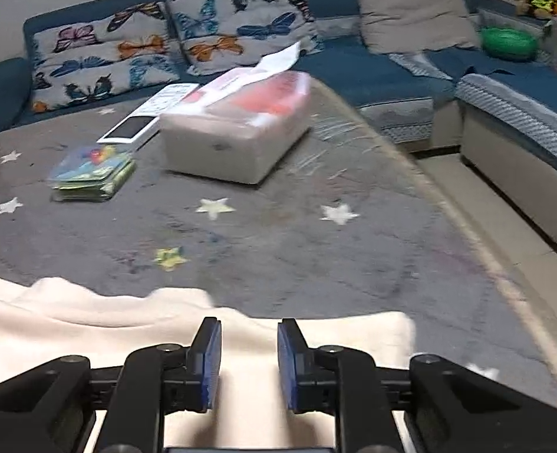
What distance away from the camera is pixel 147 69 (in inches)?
63.49

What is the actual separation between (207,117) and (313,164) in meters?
0.096

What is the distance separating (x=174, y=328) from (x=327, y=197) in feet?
0.538

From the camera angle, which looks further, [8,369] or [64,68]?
[64,68]

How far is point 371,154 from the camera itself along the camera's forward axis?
0.363 m

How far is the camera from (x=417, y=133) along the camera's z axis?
5.111ft

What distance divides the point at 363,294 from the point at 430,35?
1.959 m

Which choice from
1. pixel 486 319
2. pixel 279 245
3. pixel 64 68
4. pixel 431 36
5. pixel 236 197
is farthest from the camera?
pixel 431 36

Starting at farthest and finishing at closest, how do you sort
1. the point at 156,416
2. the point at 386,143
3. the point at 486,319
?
the point at 386,143 → the point at 486,319 → the point at 156,416

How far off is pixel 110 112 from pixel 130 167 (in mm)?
182

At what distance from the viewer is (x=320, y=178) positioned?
0.336 m

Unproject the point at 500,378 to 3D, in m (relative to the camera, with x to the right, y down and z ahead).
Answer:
(0.108, 0.073, 0.183)

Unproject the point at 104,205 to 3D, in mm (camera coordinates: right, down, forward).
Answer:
(-136, -16, 326)

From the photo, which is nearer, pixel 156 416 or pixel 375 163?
pixel 156 416

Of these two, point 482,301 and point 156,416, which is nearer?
point 156,416

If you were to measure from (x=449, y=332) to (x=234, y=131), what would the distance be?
200mm

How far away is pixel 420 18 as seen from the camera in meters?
1.849

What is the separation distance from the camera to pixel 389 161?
13.92 inches

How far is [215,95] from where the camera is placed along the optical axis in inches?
12.79

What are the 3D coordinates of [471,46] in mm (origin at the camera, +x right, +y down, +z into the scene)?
(918, -832, 1793)

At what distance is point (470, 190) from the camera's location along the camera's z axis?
1.473 m

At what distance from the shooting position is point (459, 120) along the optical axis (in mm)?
1551

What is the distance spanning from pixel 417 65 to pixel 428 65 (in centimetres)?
6.1
